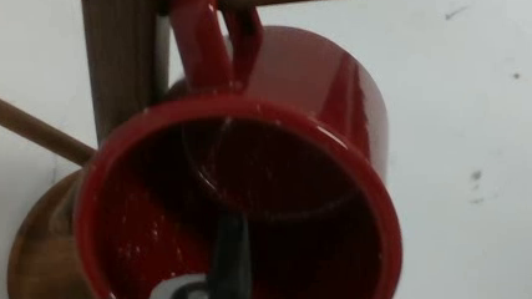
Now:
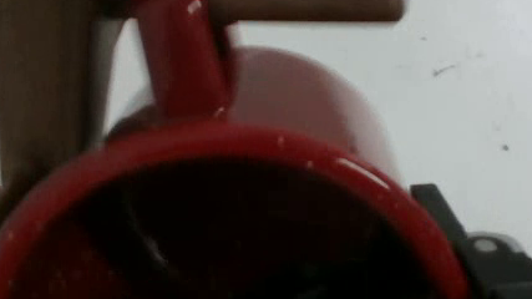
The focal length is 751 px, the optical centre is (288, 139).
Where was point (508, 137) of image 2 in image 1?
[518, 66]
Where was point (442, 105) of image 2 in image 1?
[456, 45]
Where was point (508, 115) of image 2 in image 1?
[517, 47]
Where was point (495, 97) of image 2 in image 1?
[504, 33]
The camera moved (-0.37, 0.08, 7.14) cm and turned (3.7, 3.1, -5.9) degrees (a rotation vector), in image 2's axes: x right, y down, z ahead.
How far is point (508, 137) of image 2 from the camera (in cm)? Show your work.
Same point in image 1: (518, 66)
Lens distortion: small
With the camera's turn undone = (518, 66) rotated by (-3.7, -3.1, 5.9) degrees = (477, 137)
Shift in x = 477 − 508 = -31 px
Pixels from centre = 477 − 288 = 189 px
Depth = (focal length × move right − pixels from centre × move ahead) / shift = (751 × (-0.37) − 189 × 7.14) / (-31) = (-277.87 − 1349.46) / (-31) = -1627.33 / (-31) = 52.5 cm
